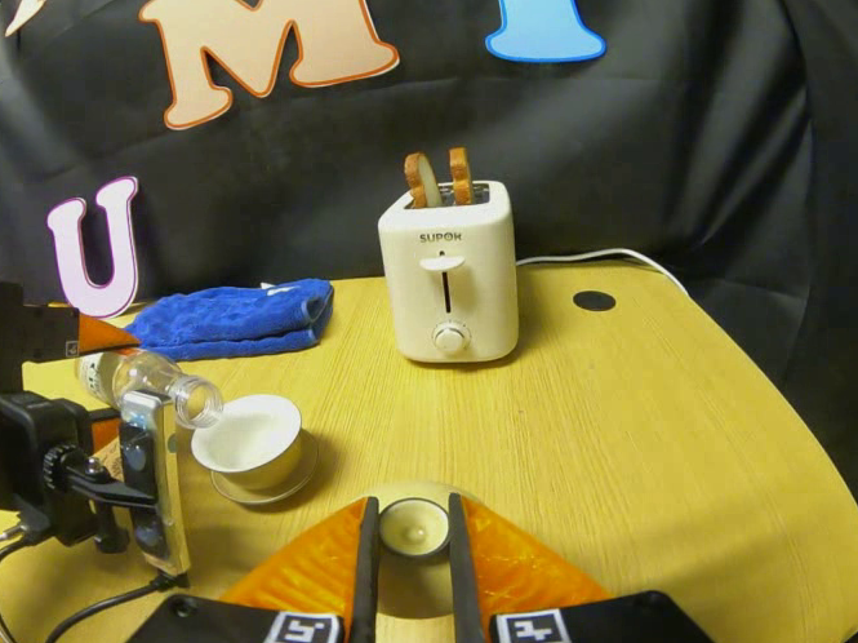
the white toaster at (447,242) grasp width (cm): 11.7
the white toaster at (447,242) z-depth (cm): 34.1
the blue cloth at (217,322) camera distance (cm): 52.4
